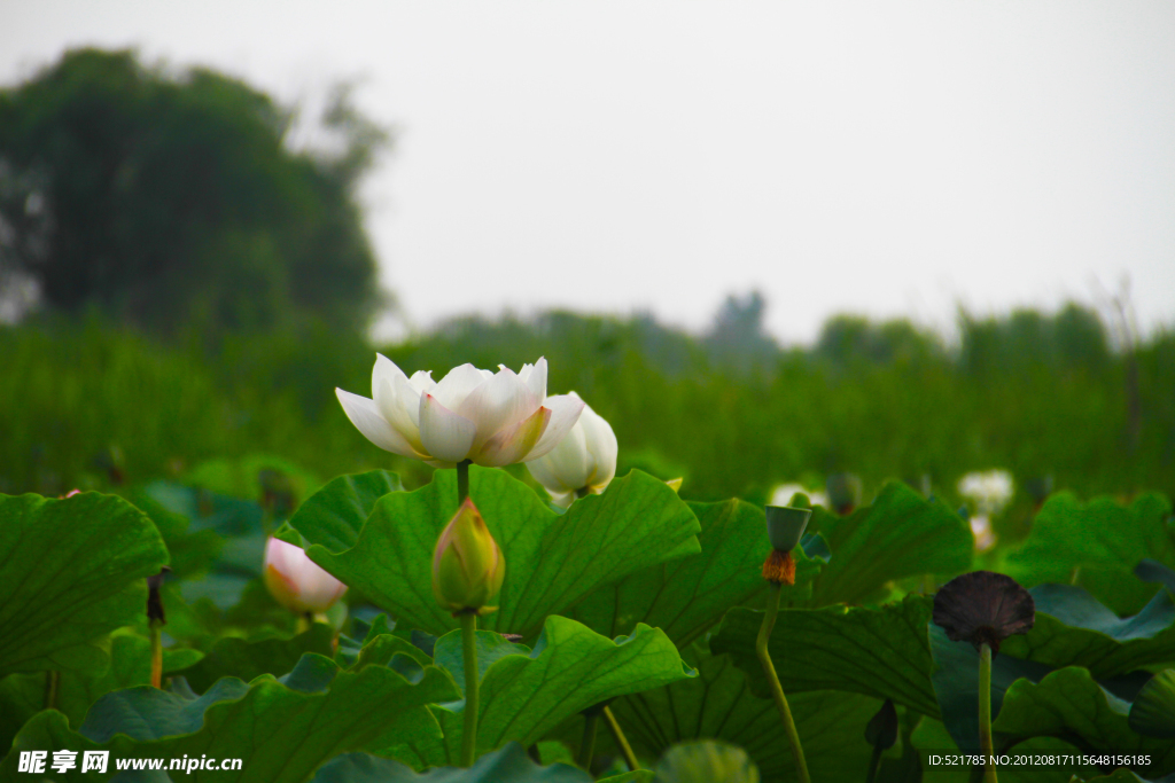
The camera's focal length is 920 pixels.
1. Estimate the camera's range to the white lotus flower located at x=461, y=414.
80.9 cm
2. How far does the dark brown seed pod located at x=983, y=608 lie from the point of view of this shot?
73.4 cm
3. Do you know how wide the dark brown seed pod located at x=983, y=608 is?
8.1 cm
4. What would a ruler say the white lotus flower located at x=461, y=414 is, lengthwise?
20.7 cm
